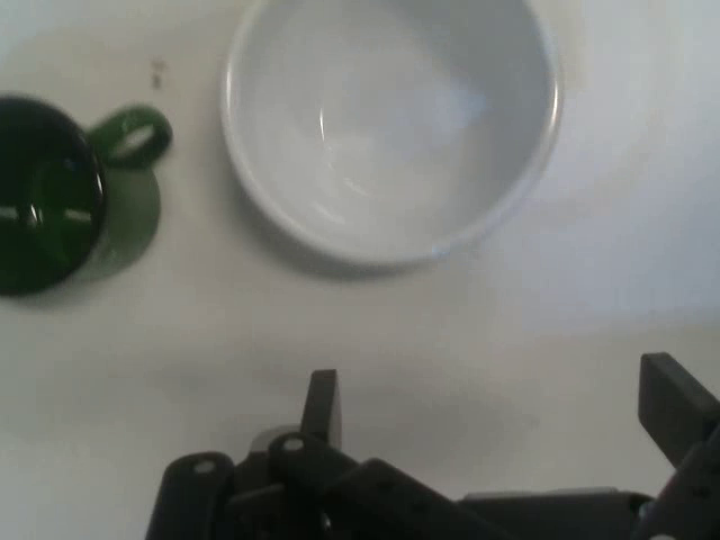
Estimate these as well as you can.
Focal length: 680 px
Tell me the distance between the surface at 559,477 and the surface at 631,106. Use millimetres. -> approx 191 millimetres
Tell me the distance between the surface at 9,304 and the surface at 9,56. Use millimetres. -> approx 135 millimetres
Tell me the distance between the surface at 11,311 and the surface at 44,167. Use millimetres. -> approx 87 millimetres
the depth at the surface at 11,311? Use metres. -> Estimated at 0.377 metres.
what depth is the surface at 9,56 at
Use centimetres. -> Its depth is about 37.2 centimetres.
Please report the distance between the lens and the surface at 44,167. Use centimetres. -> Approximately 34.6 centimetres.
